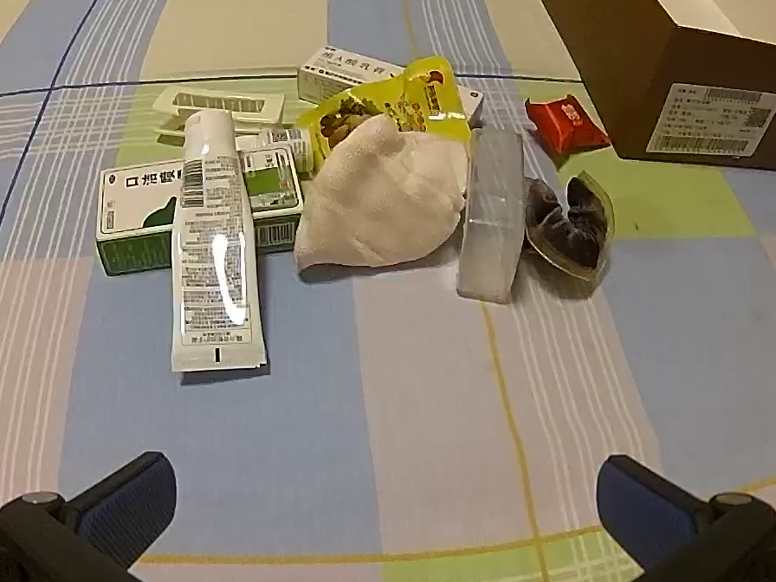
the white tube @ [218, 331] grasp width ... 4 cm
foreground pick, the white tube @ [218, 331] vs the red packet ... The white tube
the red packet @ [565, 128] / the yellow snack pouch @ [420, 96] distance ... 10 cm
